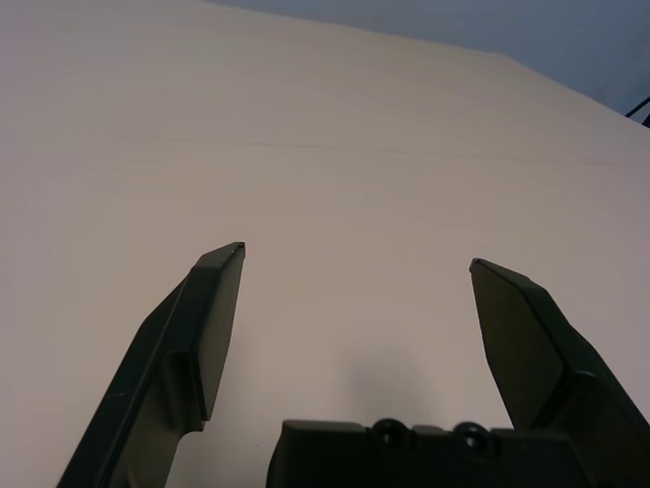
Question: Give me the depth of the spot at pixel 361,417. Reply in plain English.
Answer: The camera is separated from the spot at pixel 361,417 by 0.17 m.

